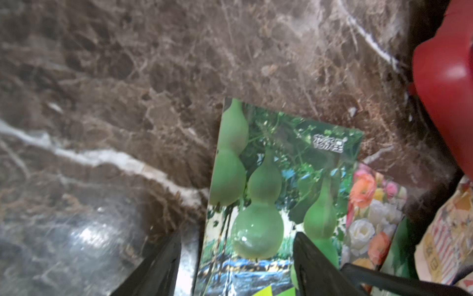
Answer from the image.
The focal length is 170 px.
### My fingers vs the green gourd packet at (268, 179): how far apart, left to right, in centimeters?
Right 2.4 centimeters

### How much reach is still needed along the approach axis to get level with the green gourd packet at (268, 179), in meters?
0.032 meters

